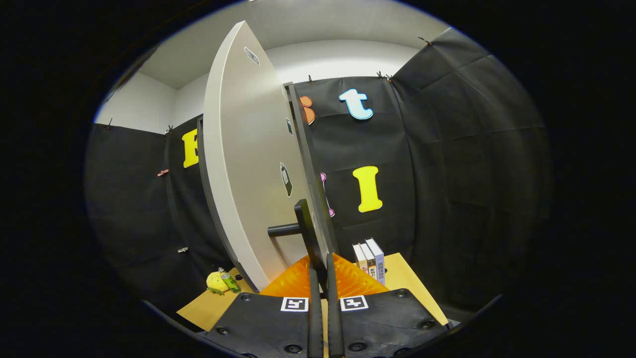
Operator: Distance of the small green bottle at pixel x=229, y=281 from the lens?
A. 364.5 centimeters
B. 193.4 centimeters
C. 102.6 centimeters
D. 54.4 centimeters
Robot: D
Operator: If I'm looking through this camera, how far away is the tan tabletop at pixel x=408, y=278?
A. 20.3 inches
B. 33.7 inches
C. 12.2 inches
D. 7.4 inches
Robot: A
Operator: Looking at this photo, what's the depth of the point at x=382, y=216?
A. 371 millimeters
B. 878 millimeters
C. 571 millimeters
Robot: B
